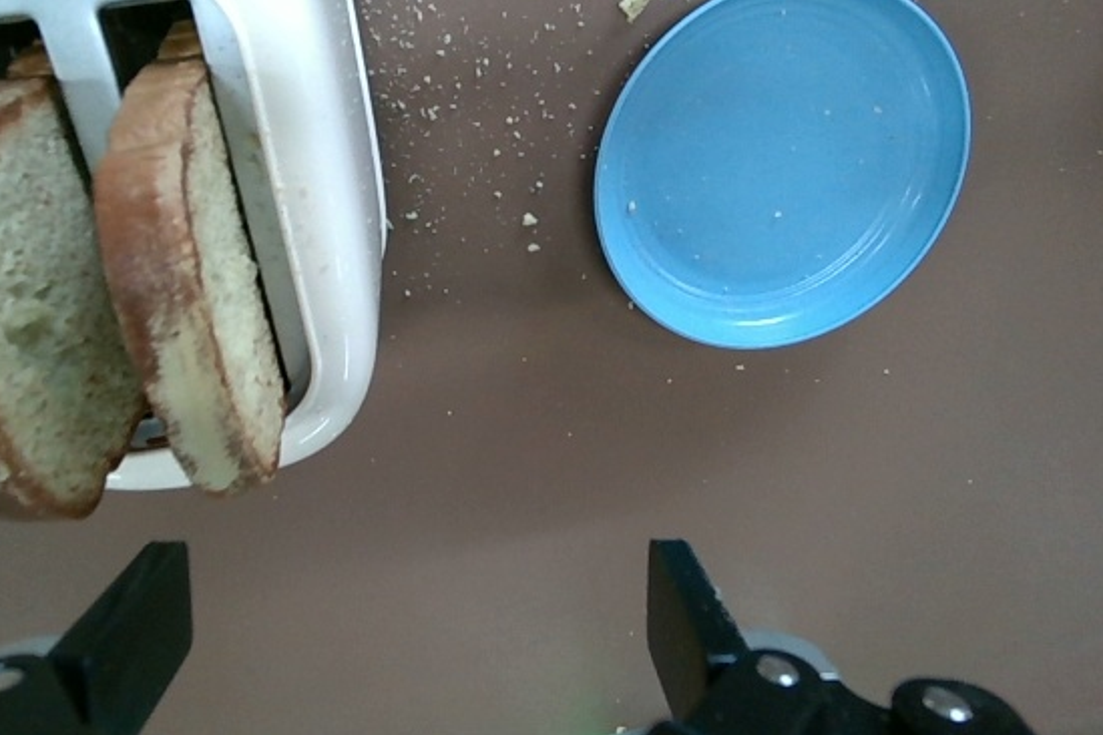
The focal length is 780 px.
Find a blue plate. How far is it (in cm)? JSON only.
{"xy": [782, 159], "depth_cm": 41.1}
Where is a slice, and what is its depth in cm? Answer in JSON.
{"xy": [3, 360], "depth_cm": 18.2}
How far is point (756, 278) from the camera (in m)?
0.44
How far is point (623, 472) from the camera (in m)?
0.49
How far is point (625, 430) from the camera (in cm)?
47.5
